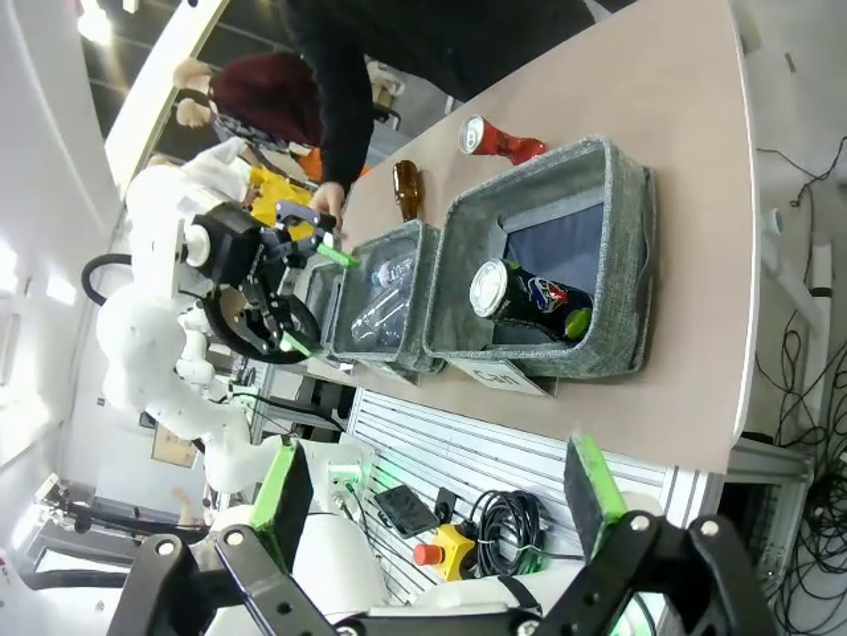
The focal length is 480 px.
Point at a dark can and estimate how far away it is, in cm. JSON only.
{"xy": [530, 302], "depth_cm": 43.5}
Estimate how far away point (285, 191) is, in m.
2.71
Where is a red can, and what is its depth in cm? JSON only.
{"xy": [502, 139], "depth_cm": 57.7}
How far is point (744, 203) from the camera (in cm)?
35.8
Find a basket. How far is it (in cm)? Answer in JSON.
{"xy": [622, 253], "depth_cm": 40.4}
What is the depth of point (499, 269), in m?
0.43
